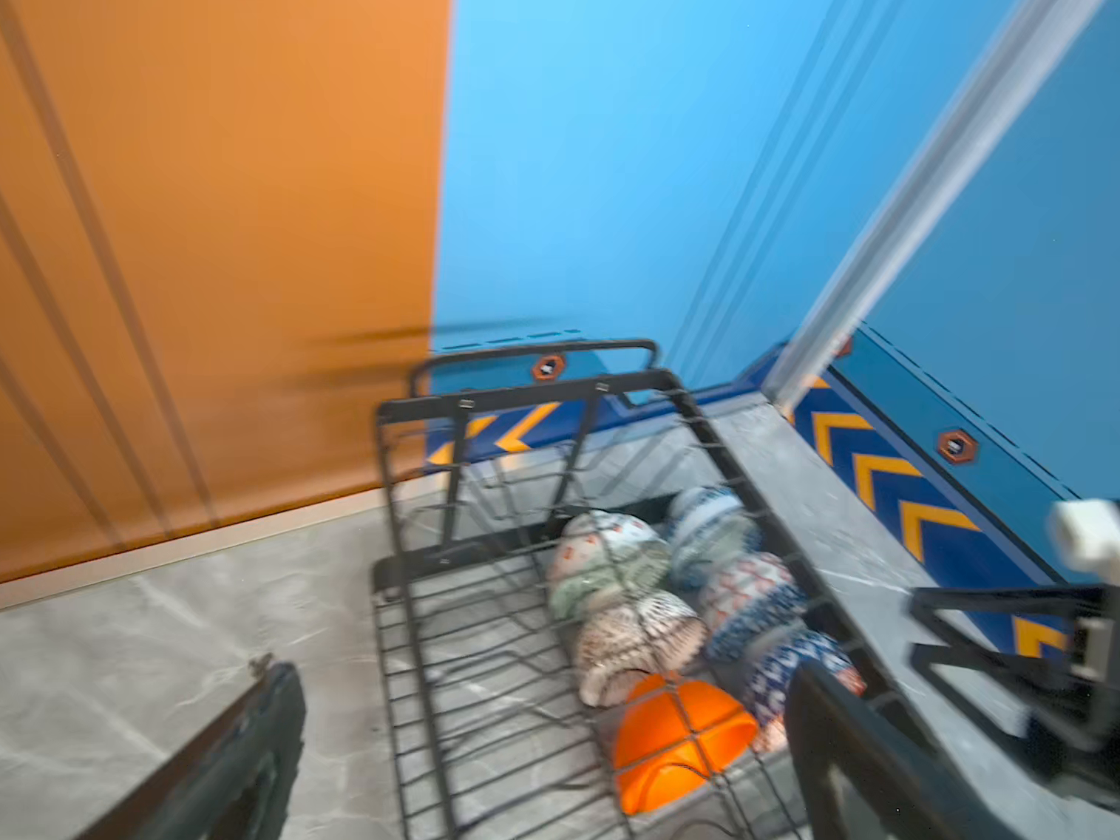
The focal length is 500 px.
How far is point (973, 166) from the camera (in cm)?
56.6
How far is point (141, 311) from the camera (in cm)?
32.4
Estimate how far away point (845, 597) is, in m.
0.57
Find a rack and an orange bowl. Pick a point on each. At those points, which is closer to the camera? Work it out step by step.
Rack: pixel (503, 771), depth ≈ 38.5 cm
Orange bowl: pixel (662, 764), depth ≈ 34.2 cm
Compare the depths: 34.2 < 38.5
Closer: orange bowl
